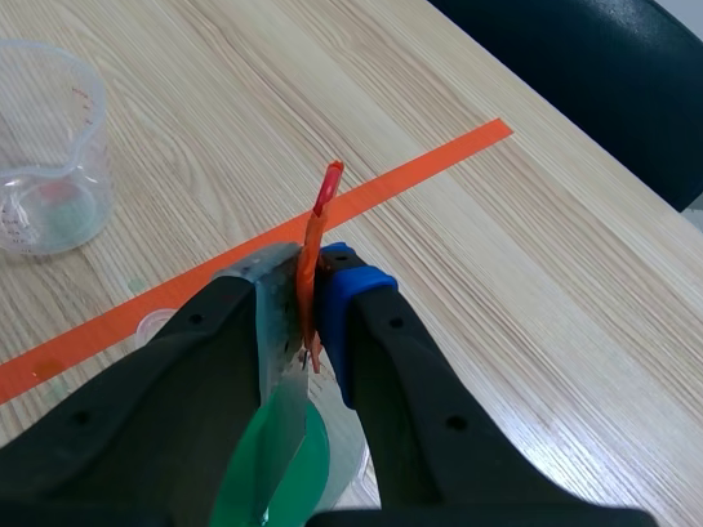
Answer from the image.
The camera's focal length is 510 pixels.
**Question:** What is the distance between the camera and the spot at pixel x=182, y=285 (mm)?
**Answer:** Its depth is about 299 millimetres.

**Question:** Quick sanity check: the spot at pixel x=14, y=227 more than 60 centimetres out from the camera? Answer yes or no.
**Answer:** no

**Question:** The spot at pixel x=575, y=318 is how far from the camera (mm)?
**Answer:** About 338 millimetres.

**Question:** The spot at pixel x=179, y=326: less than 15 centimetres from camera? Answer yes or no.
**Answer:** yes

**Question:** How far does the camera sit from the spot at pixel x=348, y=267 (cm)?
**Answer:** It's 11.2 centimetres away.

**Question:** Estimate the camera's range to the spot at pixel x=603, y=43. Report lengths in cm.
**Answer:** The camera is 44.9 centimetres from the spot at pixel x=603, y=43.

